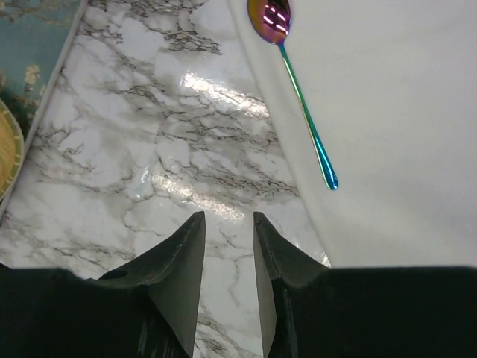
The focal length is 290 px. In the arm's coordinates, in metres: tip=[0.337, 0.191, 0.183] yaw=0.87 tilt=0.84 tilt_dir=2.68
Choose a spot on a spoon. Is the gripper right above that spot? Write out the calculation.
Spoon: pixel (270, 15)
Spot straight below the gripper: (274, 188)
Error right in the image ≈ 0.001 m
Error up in the image ≈ 0.167 m
Image right, in the arm's axes = (cos(yaw), sin(yaw)) = (cos(0.87), sin(0.87)) = (0.645, 0.764)
Image up, in the arm's axes = (-sin(yaw), cos(yaw)) = (-0.764, 0.645)
Move = error right × image right + error up × image up = 0.001 × (0.645, 0.764) + 0.167 × (-0.764, 0.645) = (-0.127, 0.108) m
New position = tip + move = (0.337, 0.191) + (-0.127, 0.108) = (0.210, 0.299) m
Length of the move = √((-0.127)² + 0.108²) = 0.167 m
Lined up (within 0.02 m)? 0.167 ≥ 0.02, so no
